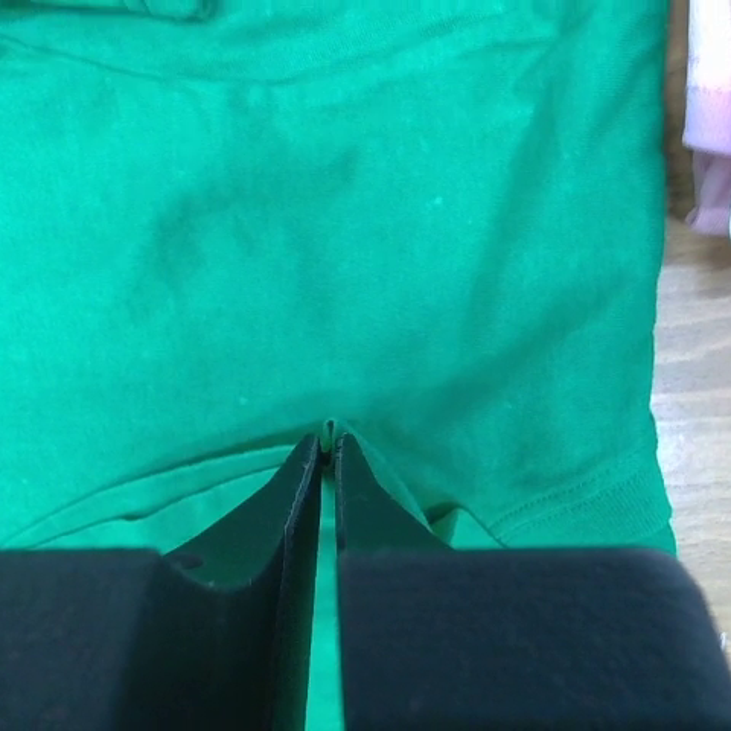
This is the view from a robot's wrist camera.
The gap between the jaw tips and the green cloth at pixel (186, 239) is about 7.8 centimetres.
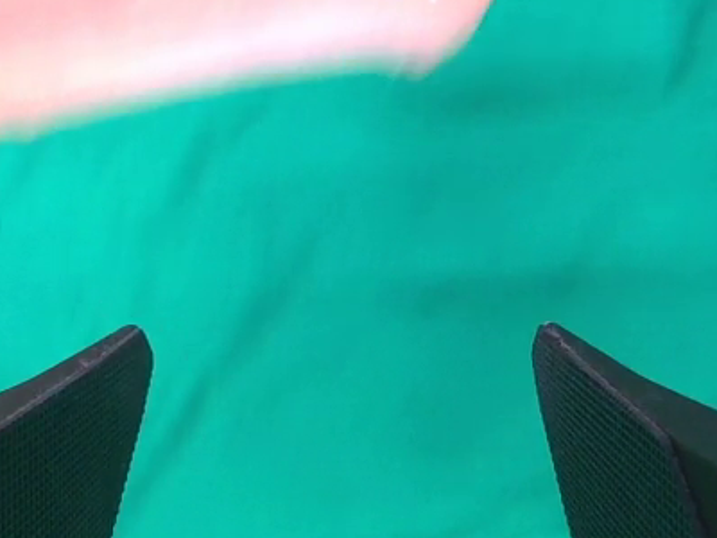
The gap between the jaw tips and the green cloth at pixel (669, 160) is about 13.3 centimetres.
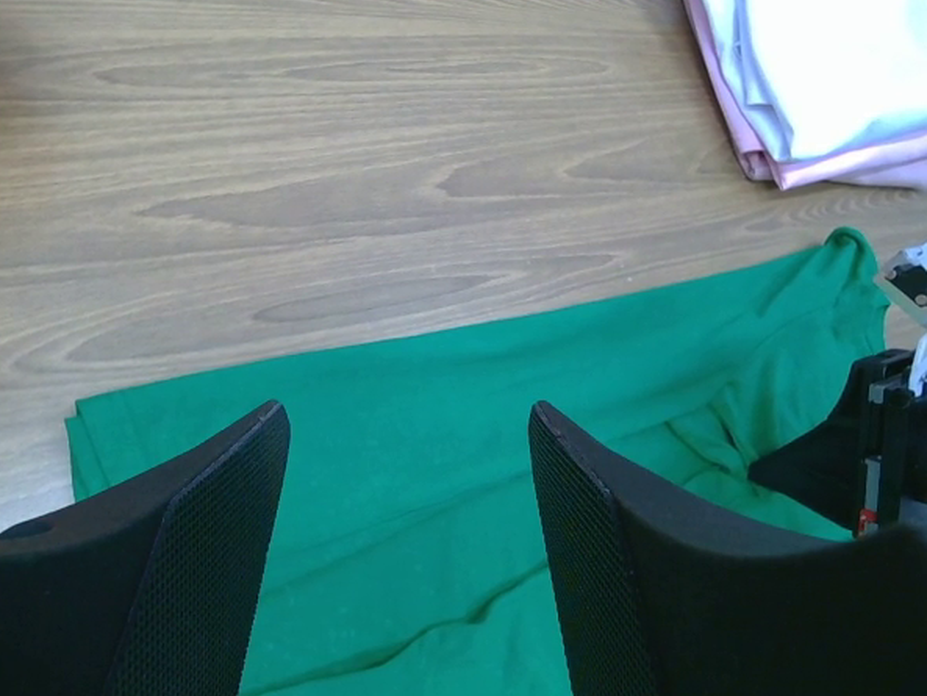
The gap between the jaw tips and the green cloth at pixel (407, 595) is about 21.3 centimetres.
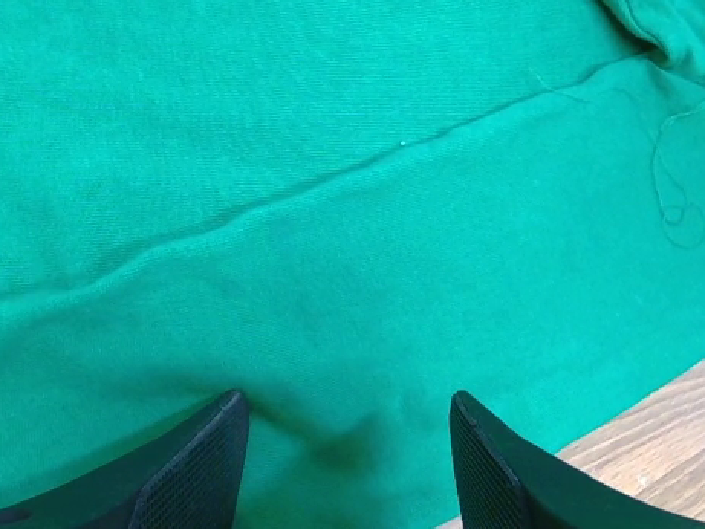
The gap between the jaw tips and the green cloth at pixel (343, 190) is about 6.0 centimetres.
